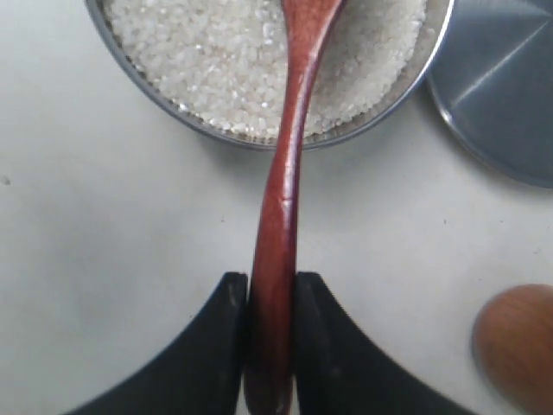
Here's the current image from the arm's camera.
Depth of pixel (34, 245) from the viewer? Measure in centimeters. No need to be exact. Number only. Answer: 21
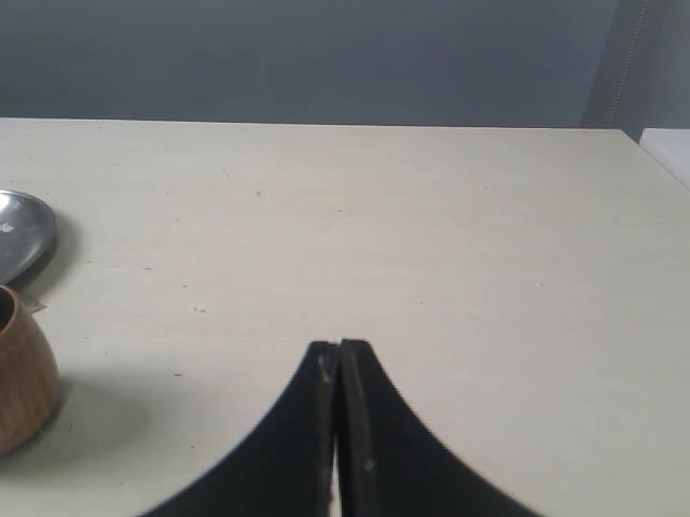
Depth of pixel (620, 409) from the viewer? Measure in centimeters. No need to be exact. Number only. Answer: 32
